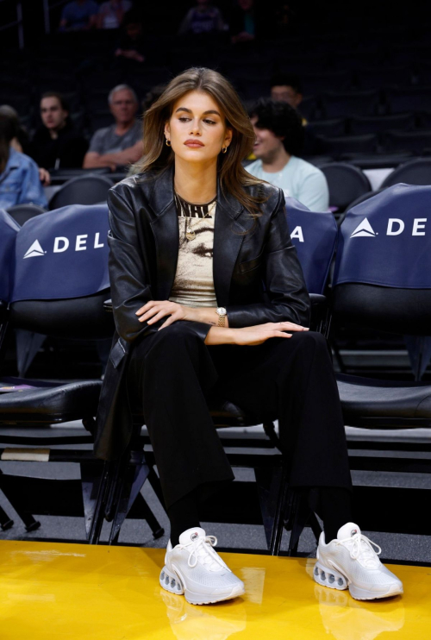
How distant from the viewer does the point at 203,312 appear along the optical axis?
356 cm

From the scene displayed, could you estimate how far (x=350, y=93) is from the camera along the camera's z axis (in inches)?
494

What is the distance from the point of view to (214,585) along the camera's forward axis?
2896 mm

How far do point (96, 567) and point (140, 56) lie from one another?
12.4m

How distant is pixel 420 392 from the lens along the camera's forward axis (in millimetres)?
3432

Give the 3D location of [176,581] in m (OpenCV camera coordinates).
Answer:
(-0.08, 0.53, 3.06)

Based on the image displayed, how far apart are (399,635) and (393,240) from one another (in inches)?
78.2

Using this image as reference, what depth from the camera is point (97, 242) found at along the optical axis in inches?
188

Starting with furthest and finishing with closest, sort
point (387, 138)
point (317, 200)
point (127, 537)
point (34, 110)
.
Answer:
1. point (34, 110)
2. point (387, 138)
3. point (317, 200)
4. point (127, 537)

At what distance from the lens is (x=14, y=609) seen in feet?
9.64

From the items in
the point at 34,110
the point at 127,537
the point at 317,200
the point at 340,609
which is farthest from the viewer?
the point at 34,110

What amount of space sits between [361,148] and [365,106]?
202 cm

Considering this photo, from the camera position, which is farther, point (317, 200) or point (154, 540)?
point (317, 200)

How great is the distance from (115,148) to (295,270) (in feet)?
21.6

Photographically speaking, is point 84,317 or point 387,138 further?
point 387,138

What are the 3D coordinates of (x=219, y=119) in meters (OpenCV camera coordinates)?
(0.01, -0.50, 3.75)

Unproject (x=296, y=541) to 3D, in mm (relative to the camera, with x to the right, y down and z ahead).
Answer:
(190, 522, 3553)

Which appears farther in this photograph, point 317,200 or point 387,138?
point 387,138

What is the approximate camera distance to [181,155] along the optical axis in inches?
146

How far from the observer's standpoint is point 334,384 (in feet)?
10.5

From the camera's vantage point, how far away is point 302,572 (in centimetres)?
323

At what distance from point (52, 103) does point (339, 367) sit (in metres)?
4.44

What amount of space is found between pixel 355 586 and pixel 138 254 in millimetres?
1082
